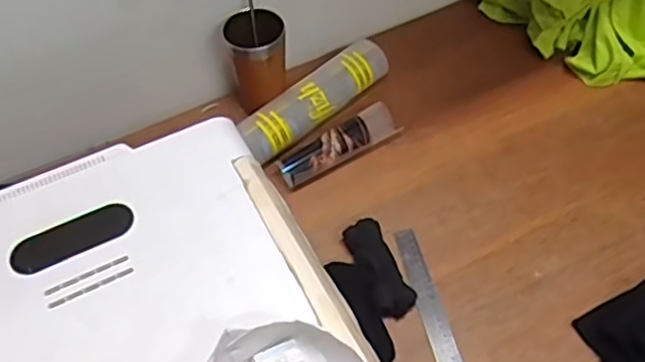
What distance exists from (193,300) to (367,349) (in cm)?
17.1

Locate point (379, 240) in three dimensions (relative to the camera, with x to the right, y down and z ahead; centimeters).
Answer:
(7.2, 7.5, 83.4)

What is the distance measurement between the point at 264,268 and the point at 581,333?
389mm

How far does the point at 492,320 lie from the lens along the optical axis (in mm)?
787

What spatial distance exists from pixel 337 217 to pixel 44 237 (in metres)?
0.37

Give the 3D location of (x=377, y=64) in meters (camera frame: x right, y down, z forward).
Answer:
(0.083, -0.175, 0.997)

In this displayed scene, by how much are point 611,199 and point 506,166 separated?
0.475ft

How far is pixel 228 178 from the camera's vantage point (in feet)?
2.30

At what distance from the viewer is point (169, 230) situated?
2.176ft

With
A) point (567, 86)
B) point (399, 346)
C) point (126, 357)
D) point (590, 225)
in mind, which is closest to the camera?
point (126, 357)

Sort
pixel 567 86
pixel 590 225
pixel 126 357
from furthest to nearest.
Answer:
pixel 567 86 → pixel 590 225 → pixel 126 357

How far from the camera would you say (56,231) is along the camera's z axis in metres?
0.67

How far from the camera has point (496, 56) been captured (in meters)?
1.03

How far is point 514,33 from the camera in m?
1.07

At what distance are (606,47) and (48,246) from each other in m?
0.81

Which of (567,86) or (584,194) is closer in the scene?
(584,194)

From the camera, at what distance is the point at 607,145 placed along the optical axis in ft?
3.08

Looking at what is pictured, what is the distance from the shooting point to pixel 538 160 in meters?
0.92

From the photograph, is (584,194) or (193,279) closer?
(193,279)

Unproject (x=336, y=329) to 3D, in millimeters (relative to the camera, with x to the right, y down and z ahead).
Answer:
(13, 136, 606)

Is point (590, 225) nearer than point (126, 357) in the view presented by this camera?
No

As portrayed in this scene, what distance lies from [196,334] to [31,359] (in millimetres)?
148

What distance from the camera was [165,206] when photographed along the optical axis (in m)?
0.68
